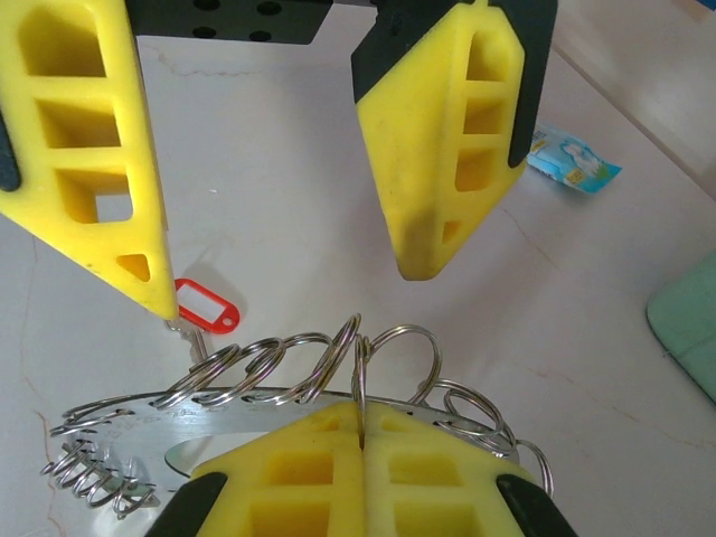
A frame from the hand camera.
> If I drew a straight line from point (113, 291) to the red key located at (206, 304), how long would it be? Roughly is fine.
Around 2 inches.
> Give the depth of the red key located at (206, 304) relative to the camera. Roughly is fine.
It's roughly 10 inches from the lens.
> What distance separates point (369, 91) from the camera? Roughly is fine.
5 inches or so.
